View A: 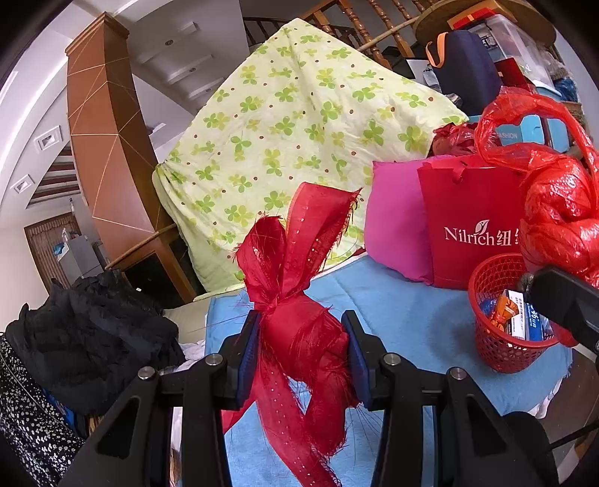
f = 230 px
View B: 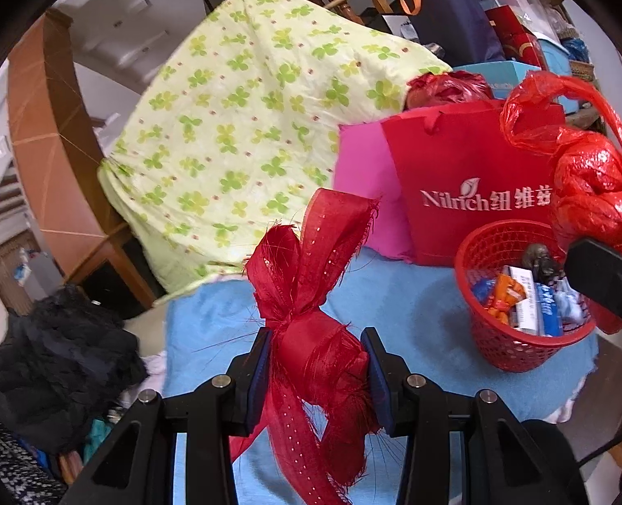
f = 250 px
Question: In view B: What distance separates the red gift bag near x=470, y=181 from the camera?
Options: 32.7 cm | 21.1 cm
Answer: 32.7 cm

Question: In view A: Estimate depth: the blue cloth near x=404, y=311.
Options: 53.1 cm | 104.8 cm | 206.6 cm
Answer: 53.1 cm

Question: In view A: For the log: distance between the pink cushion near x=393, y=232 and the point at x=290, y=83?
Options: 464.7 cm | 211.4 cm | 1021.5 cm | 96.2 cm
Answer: 96.2 cm

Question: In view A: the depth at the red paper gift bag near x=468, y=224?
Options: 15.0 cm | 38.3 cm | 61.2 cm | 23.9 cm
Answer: 38.3 cm

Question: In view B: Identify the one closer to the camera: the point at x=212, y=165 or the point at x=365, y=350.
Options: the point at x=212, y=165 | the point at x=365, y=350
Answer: the point at x=365, y=350

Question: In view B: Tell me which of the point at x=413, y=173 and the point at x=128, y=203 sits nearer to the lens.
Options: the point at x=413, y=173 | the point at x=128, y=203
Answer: the point at x=413, y=173

